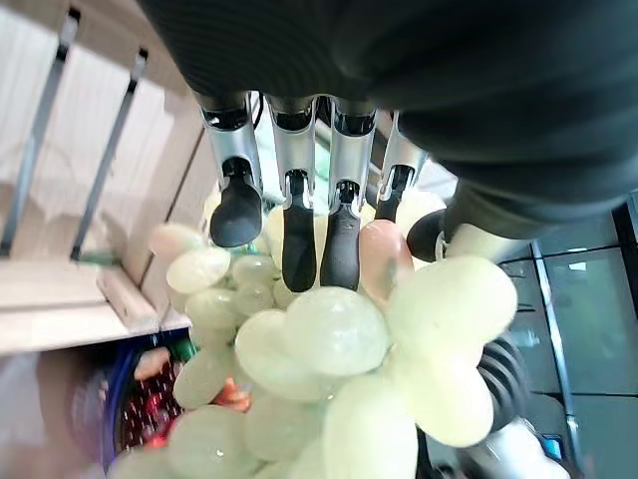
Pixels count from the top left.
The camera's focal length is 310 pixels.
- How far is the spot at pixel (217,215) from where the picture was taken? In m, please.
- Roughly 0.106 meters.
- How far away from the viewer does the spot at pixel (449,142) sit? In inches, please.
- Somewhere near 2.6 inches.
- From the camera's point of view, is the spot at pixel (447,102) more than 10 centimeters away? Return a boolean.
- False
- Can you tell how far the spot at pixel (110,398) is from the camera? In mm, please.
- Roughly 509 millimeters.
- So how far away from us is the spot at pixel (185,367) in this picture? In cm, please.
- 12.3 centimeters or so.
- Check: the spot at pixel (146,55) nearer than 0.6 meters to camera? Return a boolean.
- True
